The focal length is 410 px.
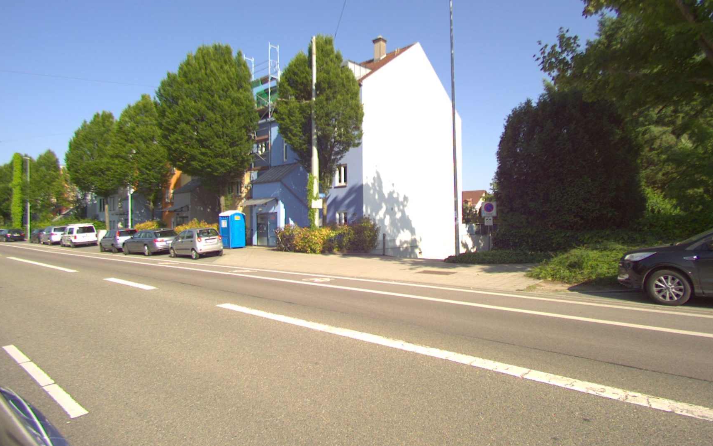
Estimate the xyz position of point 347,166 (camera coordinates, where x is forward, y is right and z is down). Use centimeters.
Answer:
(2423, -50, -323)

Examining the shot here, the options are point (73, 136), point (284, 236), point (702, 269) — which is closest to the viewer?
point (702, 269)

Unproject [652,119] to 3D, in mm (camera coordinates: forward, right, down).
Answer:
(23120, 16808, -5707)

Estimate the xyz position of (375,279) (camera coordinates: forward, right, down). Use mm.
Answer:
(12488, 560, 1650)

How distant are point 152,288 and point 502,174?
40.4 feet

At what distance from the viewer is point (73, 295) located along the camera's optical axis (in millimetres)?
9032

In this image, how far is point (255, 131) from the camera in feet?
92.2

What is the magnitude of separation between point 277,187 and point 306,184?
2.04 metres

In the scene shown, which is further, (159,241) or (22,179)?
(22,179)

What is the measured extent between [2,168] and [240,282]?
7568 cm

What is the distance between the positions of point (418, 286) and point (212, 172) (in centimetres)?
2015

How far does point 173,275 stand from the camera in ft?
43.4

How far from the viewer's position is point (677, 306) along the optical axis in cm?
755

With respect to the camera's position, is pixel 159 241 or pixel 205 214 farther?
pixel 205 214

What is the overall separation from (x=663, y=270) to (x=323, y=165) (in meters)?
16.3

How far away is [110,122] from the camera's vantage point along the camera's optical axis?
139 ft

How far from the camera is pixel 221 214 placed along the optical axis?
96.1 feet

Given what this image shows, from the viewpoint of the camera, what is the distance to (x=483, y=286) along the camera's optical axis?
1038cm

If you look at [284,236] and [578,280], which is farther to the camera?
[284,236]

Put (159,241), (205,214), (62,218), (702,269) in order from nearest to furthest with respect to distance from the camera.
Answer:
(702,269) < (159,241) < (205,214) < (62,218)

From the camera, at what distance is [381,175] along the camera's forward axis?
80.8 ft

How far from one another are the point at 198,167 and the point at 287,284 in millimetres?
18207

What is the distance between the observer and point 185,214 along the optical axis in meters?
32.6
